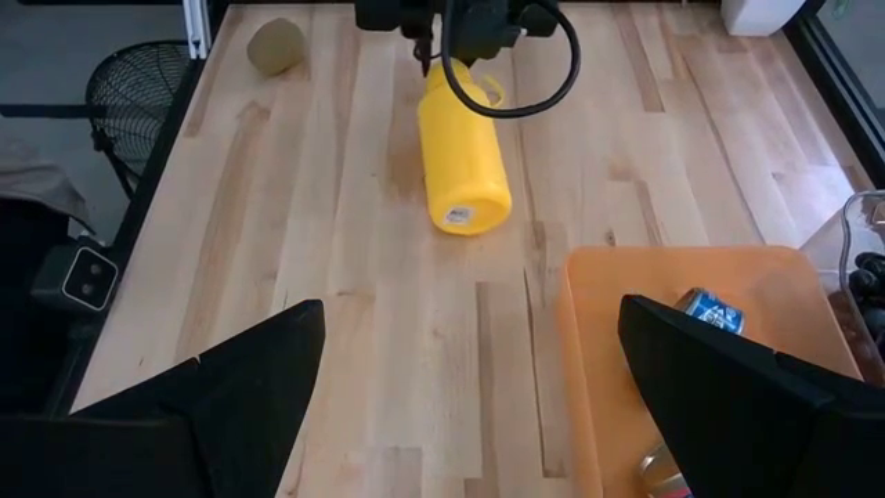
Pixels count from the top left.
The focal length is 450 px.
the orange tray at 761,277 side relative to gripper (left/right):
right
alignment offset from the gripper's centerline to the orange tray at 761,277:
25.3 centimetres right, 9.8 centimetres down
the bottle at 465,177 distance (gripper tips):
27.0 centimetres
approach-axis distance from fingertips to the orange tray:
23.8 centimetres
